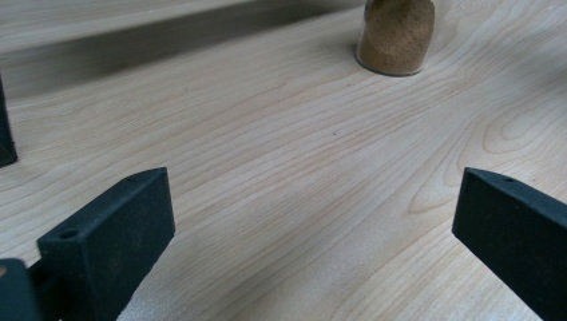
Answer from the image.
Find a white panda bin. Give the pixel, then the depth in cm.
No white panda bin in view, so I can't say.
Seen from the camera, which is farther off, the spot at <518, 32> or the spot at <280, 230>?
the spot at <518, 32>
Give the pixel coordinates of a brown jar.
<396, 40>
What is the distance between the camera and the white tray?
I don't see a white tray.
